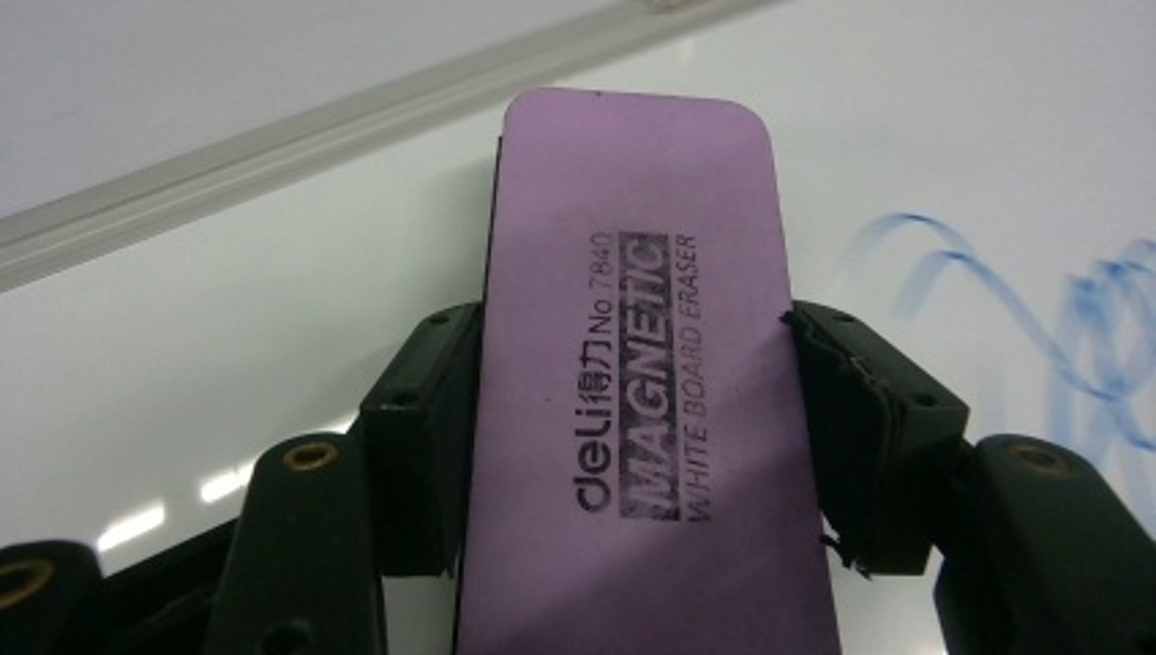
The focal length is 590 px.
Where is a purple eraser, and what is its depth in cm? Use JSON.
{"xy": [644, 549], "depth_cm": 7.5}
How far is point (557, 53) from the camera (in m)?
0.155
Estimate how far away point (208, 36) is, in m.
0.166
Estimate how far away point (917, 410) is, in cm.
6.3
